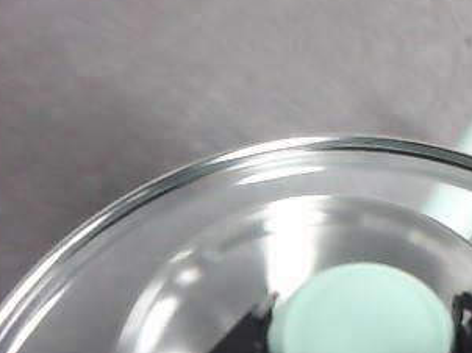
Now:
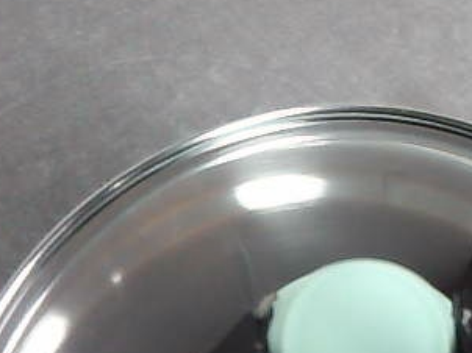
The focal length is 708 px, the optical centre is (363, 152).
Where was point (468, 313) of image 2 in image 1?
on the gripper
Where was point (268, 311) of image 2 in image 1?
on the gripper
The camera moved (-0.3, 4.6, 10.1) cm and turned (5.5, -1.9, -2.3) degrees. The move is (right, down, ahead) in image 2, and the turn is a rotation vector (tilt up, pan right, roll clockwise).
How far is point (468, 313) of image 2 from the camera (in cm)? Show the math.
Match in image 1: it moves with the camera, so can't triangulate
Depth by eye ≈ 11.2 cm
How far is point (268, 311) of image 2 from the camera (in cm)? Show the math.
Match in image 1: it moves with the camera, so can't triangulate
Depth by eye ≈ 11.4 cm
